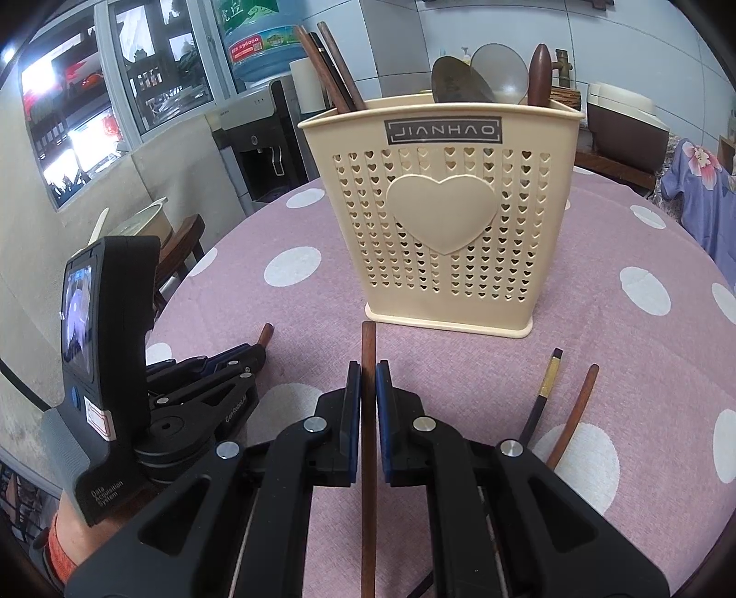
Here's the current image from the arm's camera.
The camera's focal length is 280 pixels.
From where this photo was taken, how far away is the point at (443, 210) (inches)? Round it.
5 in.
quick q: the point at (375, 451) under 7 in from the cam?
Yes.
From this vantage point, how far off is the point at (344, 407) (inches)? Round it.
3 in.
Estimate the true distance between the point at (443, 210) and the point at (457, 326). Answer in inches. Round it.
Roughly 4 in in a straight line.
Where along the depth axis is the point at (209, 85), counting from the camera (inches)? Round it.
Looks like 27 in.
